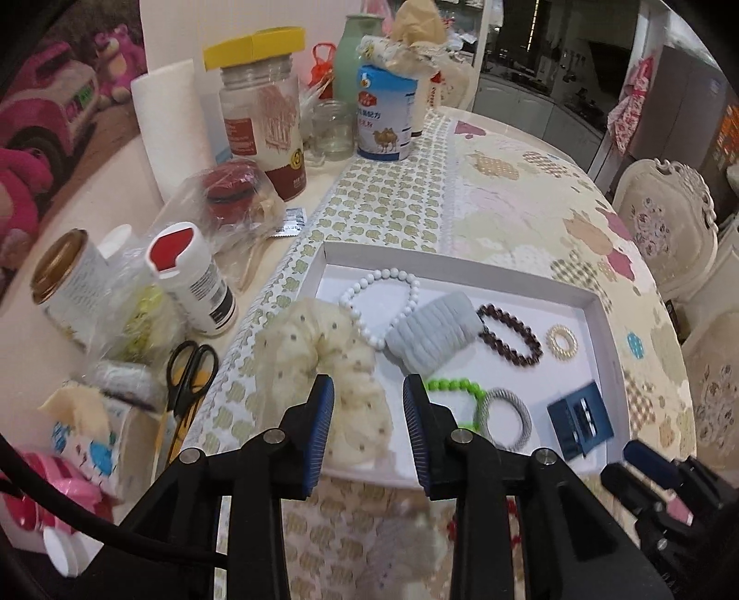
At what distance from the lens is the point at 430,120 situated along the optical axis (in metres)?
0.62

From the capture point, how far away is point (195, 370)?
0.753 ft

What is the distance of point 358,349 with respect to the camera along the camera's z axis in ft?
0.72

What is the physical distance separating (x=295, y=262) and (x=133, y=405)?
23.0 cm

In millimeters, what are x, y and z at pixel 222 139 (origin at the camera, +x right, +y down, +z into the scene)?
(-204, -238, 304)

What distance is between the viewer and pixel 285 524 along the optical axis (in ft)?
0.55

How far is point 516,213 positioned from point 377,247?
0.27 metres

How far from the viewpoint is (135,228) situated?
0.844ft

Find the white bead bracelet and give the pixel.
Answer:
[384, 300]

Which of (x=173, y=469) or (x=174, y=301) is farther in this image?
(x=174, y=301)

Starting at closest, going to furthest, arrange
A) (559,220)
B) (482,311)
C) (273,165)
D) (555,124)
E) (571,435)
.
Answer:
(571,435), (482,311), (273,165), (559,220), (555,124)

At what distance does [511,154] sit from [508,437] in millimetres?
625

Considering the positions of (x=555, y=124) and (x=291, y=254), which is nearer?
(x=291, y=254)

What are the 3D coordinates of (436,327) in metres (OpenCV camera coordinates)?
(0.054, 0.014, 0.223)

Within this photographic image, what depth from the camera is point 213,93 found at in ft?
0.78

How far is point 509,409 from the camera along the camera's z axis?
0.22m

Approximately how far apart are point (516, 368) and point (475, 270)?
11.0cm

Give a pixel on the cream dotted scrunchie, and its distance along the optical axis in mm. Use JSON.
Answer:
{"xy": [324, 365], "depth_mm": 202}

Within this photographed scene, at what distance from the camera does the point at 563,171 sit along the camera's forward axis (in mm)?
541
